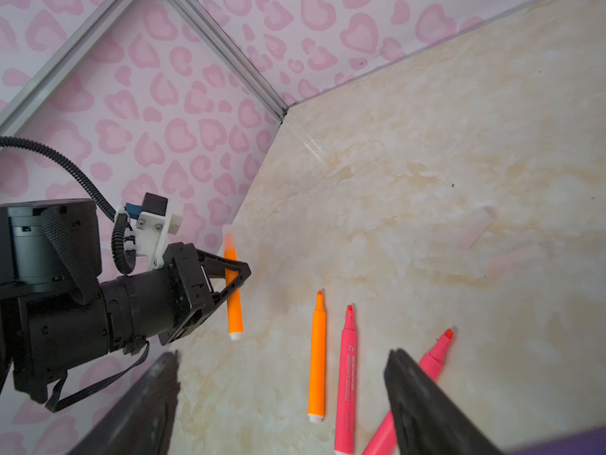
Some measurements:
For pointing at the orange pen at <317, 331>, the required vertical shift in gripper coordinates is down.
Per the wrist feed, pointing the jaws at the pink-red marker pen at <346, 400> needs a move down.
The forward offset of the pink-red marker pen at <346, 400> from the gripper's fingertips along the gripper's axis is 9 cm.
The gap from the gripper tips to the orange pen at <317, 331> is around 24 cm.
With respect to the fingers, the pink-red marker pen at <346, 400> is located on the right.
